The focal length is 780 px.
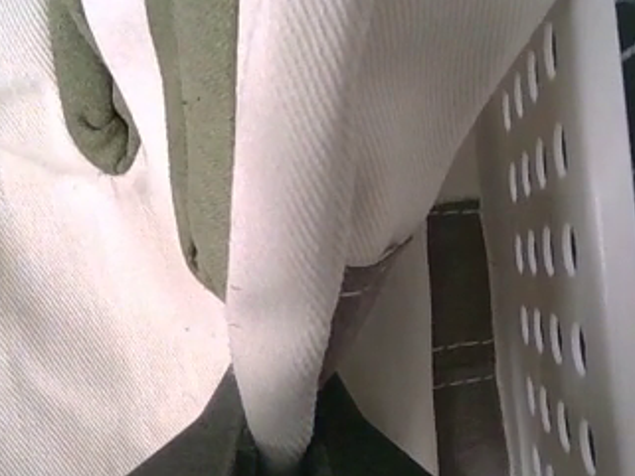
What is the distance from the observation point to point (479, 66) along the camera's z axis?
3.93 inches

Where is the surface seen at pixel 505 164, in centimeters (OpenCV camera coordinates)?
(3.9, -1.5, 16.2)

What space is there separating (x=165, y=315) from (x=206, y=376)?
0.015m

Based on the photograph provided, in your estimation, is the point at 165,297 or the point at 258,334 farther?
the point at 165,297

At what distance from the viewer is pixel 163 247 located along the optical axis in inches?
5.38

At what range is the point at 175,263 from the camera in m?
0.138

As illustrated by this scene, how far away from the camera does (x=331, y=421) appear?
0.344 ft

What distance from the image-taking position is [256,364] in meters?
0.092

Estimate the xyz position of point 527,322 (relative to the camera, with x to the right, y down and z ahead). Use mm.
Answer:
(43, 18, 161)

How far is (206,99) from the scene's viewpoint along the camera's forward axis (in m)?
0.093

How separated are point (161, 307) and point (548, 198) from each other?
0.074 meters

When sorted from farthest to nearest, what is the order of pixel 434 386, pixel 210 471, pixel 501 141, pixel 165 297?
pixel 434 386 → pixel 501 141 → pixel 165 297 → pixel 210 471

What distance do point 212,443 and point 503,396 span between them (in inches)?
4.13

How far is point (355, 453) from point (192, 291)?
5.6 centimetres

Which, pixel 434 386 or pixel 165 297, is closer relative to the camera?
pixel 165 297

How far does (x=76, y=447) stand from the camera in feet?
0.487

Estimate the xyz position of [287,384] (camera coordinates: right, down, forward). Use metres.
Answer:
(-0.004, 0.018, 0.093)

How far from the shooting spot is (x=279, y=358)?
0.091 m

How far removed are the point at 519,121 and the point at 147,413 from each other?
0.092 metres

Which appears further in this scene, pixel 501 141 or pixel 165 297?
pixel 501 141

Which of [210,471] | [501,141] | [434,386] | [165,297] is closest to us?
[210,471]

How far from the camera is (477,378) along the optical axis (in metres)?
0.184

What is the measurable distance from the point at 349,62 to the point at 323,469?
0.045 meters
